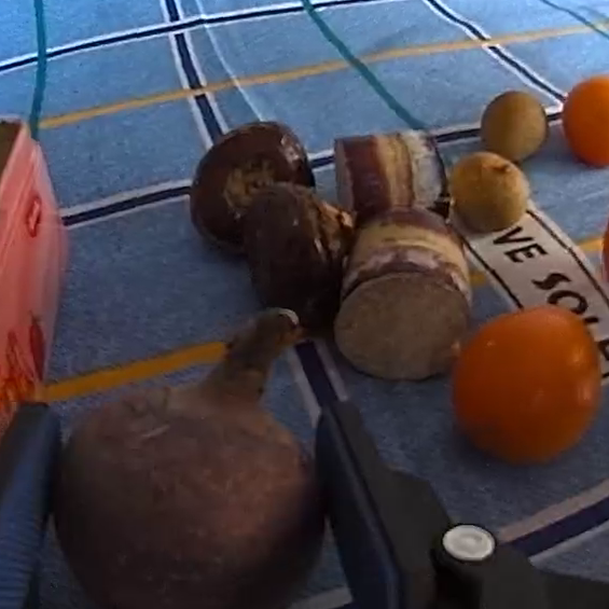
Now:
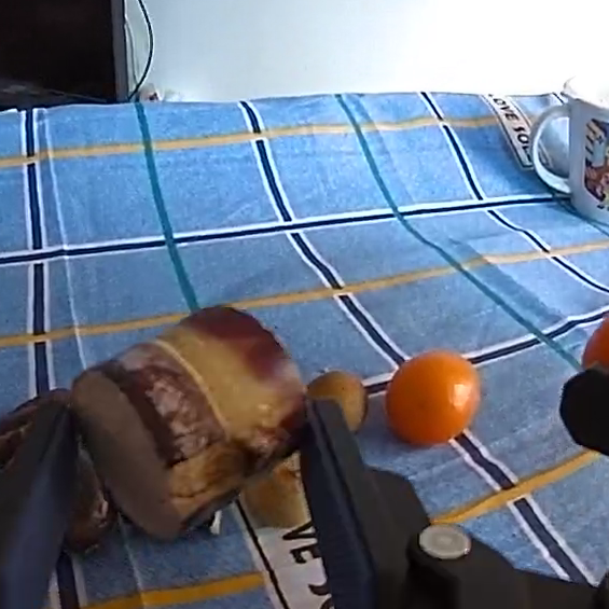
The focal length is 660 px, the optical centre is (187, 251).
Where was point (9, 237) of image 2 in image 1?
[144, 13]
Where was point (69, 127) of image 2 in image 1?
out of view
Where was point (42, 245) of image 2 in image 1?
[179, 17]
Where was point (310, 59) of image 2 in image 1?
out of view
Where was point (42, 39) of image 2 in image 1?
out of view
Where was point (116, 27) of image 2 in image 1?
out of view
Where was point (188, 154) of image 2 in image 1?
out of view
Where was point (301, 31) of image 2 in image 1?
out of view
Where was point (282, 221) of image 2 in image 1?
out of view
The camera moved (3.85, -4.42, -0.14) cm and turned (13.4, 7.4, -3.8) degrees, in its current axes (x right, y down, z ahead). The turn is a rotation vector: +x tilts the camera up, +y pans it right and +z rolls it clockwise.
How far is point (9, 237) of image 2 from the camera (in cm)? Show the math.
In image 1: (144, 13)
Lens distortion: too large to triangulate
Estimated depth ≈ 38.2 cm
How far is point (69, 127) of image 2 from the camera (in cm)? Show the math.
In image 1: out of view, so can't triangulate
Estimated depth ≈ 43.7 cm
